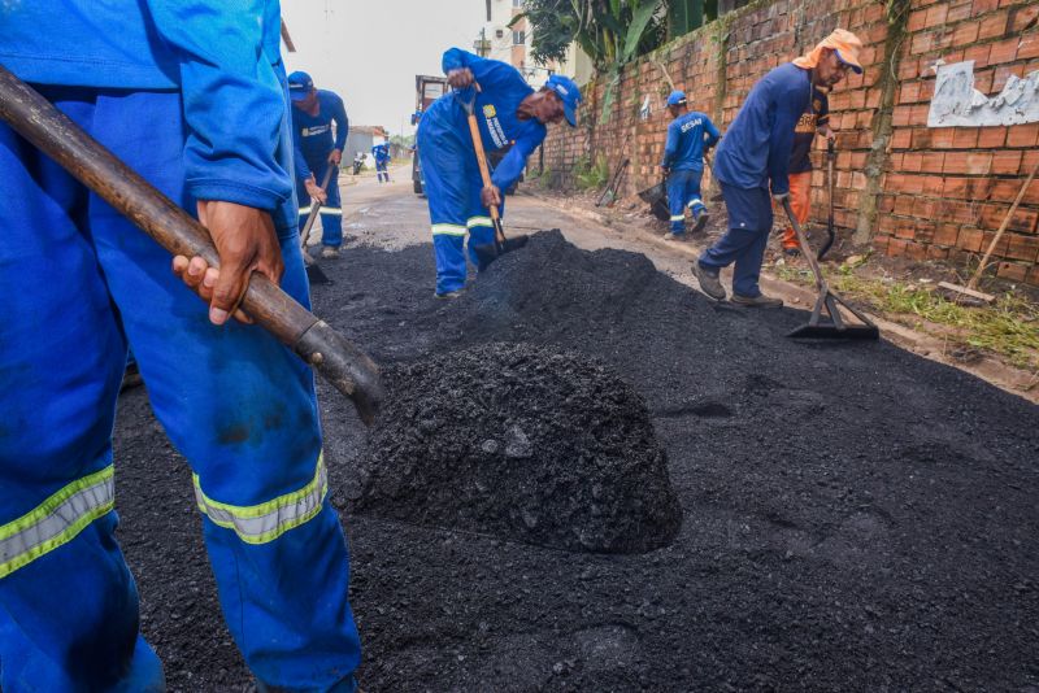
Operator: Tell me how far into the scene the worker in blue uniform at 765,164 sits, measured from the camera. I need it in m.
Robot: 3.41 m
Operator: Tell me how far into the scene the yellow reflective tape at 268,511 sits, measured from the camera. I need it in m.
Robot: 1.28 m
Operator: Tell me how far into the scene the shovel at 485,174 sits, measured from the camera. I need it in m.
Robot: 3.62 m
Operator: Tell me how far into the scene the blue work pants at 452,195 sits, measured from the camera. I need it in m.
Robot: 3.62 m
